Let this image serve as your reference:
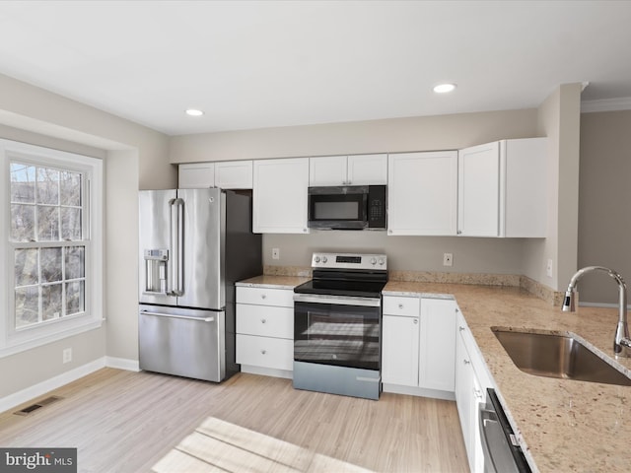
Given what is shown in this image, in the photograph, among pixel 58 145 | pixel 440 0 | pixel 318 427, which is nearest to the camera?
pixel 440 0

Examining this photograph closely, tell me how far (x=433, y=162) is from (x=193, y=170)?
8.04 feet

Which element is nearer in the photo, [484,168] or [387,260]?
[484,168]

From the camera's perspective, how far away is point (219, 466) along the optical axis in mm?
2076

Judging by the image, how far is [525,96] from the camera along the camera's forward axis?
8.68 feet

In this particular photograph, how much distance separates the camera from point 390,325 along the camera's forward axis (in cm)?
291

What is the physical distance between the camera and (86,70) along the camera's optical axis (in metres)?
2.26

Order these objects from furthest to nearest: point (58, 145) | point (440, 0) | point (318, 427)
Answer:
point (58, 145) > point (318, 427) > point (440, 0)

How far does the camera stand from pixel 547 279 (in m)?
2.57

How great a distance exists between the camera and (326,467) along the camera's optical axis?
2.08 m

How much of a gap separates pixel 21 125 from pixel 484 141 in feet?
11.9

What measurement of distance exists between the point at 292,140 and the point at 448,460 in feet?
9.32

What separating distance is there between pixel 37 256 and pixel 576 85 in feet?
14.1

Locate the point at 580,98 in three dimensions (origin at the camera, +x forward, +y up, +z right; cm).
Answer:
(258, 100, 192)

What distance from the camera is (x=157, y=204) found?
130 inches

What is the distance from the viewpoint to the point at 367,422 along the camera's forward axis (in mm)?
2557

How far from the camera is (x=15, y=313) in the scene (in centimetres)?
279

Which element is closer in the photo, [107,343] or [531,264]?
[531,264]

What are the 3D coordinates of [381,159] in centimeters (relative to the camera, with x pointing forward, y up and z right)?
(326, 71, 60)

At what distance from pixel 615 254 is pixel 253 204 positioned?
312 cm

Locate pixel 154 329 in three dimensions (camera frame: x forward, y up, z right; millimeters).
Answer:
(3377, -885, -1531)

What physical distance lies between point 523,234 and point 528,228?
6 centimetres
